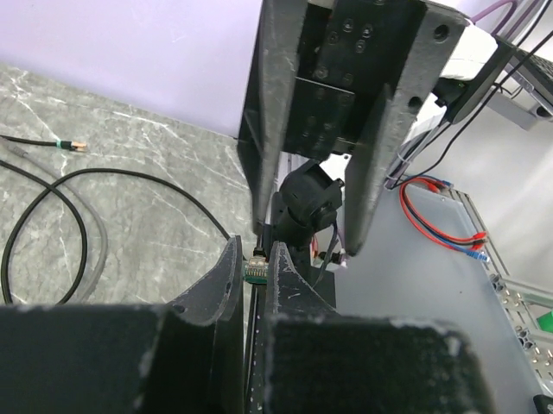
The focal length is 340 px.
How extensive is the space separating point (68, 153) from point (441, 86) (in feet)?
1.923

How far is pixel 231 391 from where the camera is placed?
0.222ft

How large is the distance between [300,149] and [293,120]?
0.020 metres

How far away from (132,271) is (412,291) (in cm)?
46.3

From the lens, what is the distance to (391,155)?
0.531ft

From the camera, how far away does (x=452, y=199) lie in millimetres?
877

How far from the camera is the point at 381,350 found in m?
0.031

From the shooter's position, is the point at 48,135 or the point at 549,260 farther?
the point at 549,260

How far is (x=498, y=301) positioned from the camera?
0.670 metres

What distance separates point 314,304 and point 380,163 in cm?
10.0

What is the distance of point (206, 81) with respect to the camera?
682mm

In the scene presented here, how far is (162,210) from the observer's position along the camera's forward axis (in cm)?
52.8

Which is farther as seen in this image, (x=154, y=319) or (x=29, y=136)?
(x=29, y=136)

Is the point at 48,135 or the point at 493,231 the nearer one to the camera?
the point at 48,135

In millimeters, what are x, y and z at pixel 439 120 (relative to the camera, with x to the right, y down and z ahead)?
(247, -134, 507)

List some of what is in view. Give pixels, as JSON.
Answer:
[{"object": "plug", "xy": [257, 266]}]

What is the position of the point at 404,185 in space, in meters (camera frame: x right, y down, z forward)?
(0.313, -0.056, 0.815)

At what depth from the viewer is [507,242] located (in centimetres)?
110.0
